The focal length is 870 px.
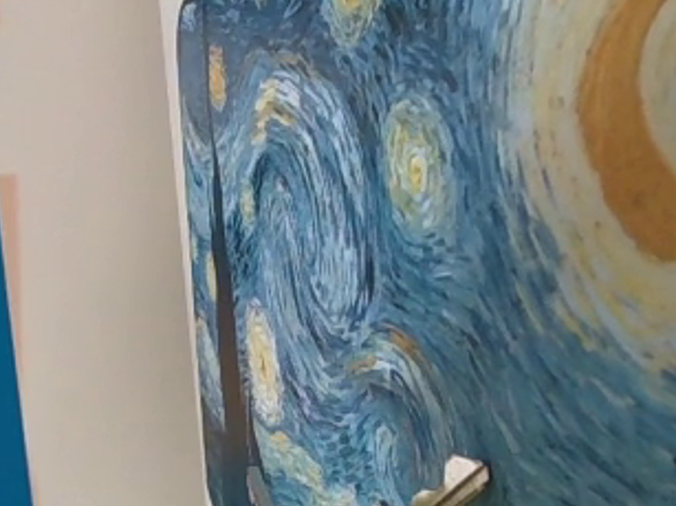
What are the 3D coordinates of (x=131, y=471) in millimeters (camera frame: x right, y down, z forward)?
(-170, 180, 696)

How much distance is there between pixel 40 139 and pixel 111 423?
23.3 cm

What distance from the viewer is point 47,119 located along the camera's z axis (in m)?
0.665

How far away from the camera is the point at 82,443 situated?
0.683 meters

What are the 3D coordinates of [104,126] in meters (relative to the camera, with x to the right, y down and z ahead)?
(-0.185, -0.100, 0.680)

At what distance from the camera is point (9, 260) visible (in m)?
0.660

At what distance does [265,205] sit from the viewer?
0.479 feet

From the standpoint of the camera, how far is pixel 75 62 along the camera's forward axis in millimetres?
671

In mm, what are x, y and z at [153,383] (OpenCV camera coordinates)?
(-152, 107, 700)

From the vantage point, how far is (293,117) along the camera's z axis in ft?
0.434

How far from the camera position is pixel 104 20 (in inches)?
26.64

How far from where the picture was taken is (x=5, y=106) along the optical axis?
655mm

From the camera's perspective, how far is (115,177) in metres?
0.684
